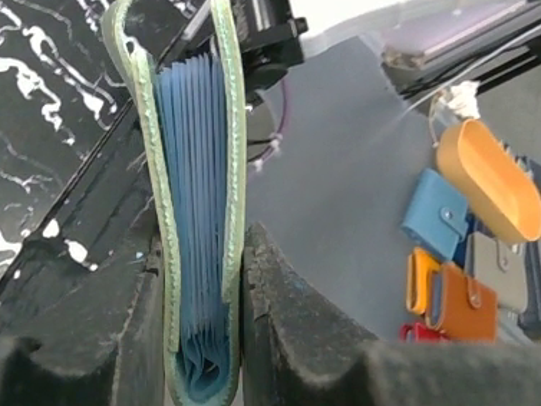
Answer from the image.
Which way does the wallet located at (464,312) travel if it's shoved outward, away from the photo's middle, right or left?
right

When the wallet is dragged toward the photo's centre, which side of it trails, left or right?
right

